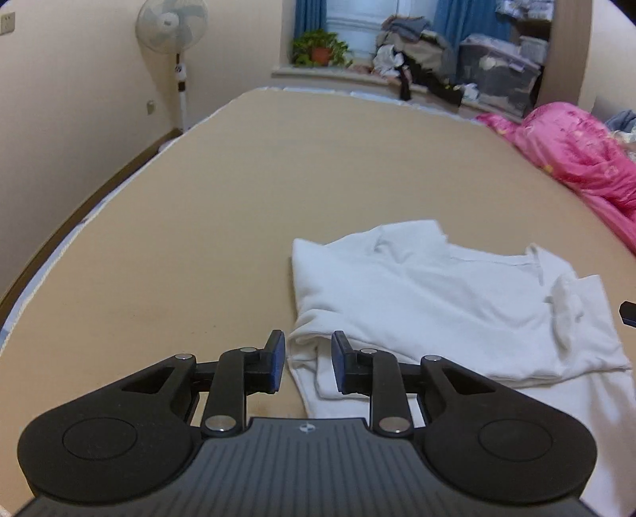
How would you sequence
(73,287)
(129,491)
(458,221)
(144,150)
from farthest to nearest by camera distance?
(144,150)
(458,221)
(73,287)
(129,491)

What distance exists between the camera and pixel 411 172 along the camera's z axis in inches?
25.97

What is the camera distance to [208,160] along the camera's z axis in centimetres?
63.6

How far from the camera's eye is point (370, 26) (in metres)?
1.82

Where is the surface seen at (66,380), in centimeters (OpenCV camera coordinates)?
(-27.8, 13.1, 23.4)

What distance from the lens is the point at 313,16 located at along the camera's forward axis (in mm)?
1759

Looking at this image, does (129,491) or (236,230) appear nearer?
(129,491)

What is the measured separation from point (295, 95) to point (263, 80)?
0.75m

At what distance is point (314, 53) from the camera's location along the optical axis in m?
1.81

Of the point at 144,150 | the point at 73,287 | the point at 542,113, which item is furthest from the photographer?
the point at 144,150

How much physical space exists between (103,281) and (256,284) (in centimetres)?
22.6

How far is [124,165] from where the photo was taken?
1519 millimetres

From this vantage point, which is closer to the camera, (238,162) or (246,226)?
(246,226)

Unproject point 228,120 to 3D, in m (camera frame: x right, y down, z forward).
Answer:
(-0.273, -0.485, 0.885)

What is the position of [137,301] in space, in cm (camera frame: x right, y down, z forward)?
(-21.9, 4.5, 33.2)

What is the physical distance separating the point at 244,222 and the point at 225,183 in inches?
5.76

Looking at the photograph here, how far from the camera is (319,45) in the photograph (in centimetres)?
176.6

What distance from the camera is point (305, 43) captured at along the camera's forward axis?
175.5 centimetres

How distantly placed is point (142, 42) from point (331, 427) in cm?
206.9

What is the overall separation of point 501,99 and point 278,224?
7.065 feet

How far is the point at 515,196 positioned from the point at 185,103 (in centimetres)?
193.7

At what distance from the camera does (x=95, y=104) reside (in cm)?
111.1

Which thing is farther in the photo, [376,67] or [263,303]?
[376,67]
